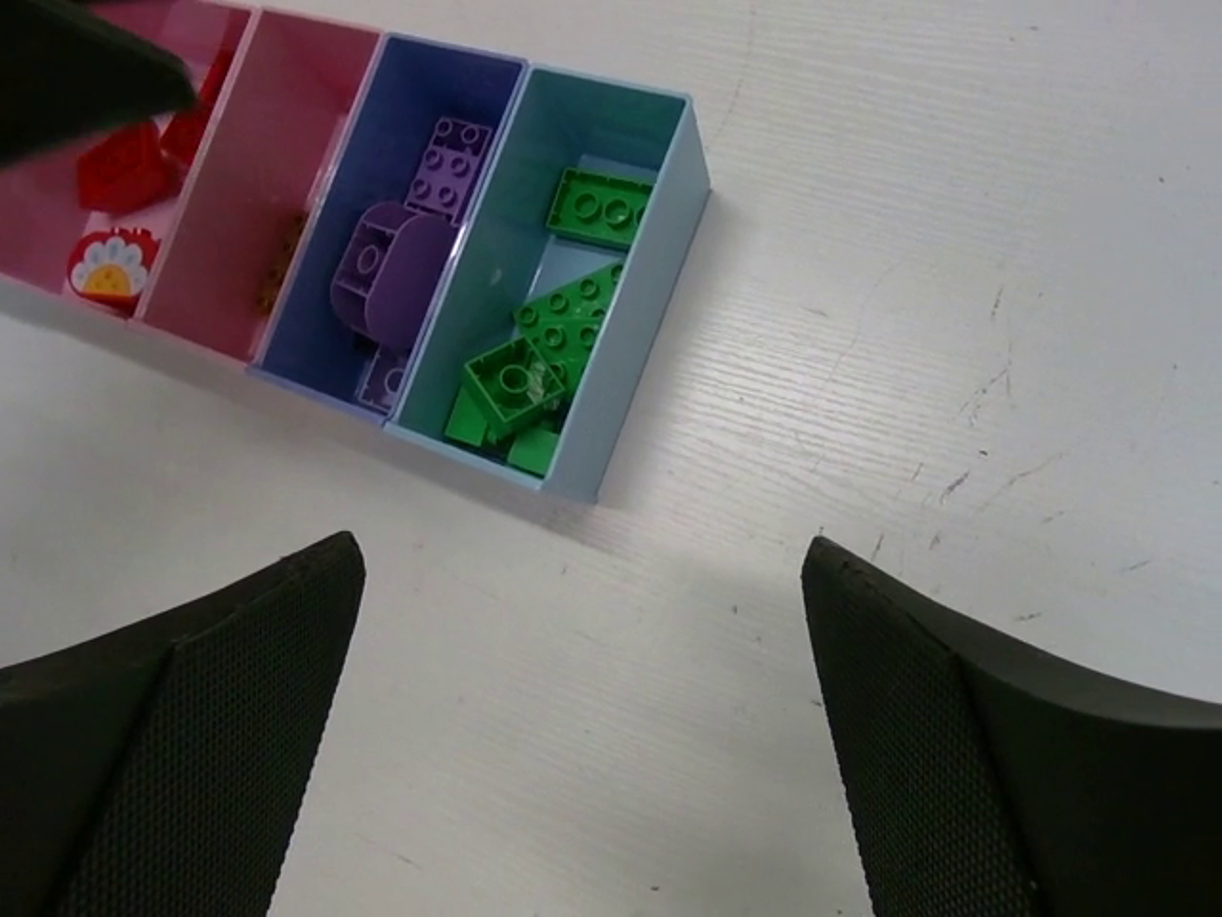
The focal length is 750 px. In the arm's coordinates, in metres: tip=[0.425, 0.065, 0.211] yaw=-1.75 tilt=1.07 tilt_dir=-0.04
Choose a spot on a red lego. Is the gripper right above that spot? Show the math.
Red lego: pixel (125, 172)
Where the gripper would land: (709, 577)
Gap right in the picture ≈ -0.327 m
Gap up in the picture ≈ 0.228 m
Picture right, in the arm's axes = (cos(yaw), sin(yaw)) = (cos(-1.75), sin(-1.75)) = (-0.178, -0.984)
Picture up, in the arm's axes = (-sin(yaw), cos(yaw)) = (0.984, -0.178)
Move = gap right · picture right + gap up · picture up = -0.327 · (-0.178, -0.984) + 0.228 · (0.984, -0.178) = (0.283, 0.281) m
New position = tip + move = (0.425, 0.065) + (0.283, 0.281) = (0.708, 0.346) m
Distance to move = √(0.283² + 0.281²) = 0.399 m
Lined up (within 0.02 m)? 0.399 ≥ 0.02, so no
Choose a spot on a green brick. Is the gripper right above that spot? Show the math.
Green brick: pixel (596, 209)
Where the gripper would land: (709, 577)
Gap right in the picture ≈ -0.048 m
Gap up in the picture ≈ 0.175 m
Picture right, in the arm's axes = (cos(yaw), sin(yaw)) = (cos(-1.75), sin(-1.75)) = (-0.178, -0.984)
Picture up, in the arm's axes = (-sin(yaw), cos(yaw)) = (0.984, -0.178)
Move = gap right · picture right + gap up · picture up = -0.048 · (-0.178, -0.984) + 0.175 · (0.984, -0.178) = (0.181, 0.016) m
New position = tip + move = (0.425, 0.065) + (0.181, 0.016) = (0.606, 0.081) m
Distance to move = √(0.181² + 0.016²) = 0.182 m
Lined up (within 0.02 m)? 0.182 ≥ 0.02, so no
